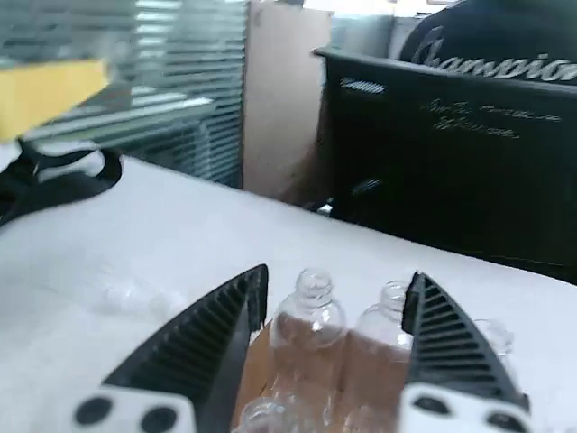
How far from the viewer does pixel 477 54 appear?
0.700 m

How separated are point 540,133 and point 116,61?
0.751 metres

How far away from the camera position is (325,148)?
1.582 metres

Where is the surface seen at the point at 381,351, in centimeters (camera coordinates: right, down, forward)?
(4.5, 7.1, 21.6)

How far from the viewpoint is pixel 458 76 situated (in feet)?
1.466

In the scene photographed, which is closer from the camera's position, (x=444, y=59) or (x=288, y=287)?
(x=288, y=287)

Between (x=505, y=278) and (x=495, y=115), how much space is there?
0.186 metres

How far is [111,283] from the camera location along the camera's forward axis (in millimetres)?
383

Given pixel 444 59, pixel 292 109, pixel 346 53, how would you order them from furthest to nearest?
pixel 292 109, pixel 444 59, pixel 346 53

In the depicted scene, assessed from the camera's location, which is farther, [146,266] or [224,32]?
[224,32]

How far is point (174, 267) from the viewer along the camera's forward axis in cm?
41.0

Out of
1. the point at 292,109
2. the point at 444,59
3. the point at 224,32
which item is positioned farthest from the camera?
the point at 292,109

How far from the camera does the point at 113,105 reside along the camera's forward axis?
0.835 metres

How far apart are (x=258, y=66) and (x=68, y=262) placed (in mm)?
821

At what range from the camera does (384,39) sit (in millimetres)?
1834

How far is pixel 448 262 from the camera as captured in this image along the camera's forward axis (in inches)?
17.39

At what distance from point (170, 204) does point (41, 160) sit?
18.6cm

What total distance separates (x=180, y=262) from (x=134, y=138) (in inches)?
22.76

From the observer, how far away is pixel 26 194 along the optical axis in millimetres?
479

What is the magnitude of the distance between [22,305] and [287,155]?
3.440ft

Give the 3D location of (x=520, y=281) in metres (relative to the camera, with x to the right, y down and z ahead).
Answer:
(0.229, 0.067, 0.418)

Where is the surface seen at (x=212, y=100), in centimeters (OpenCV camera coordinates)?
(-21.6, -29.5, 103.5)
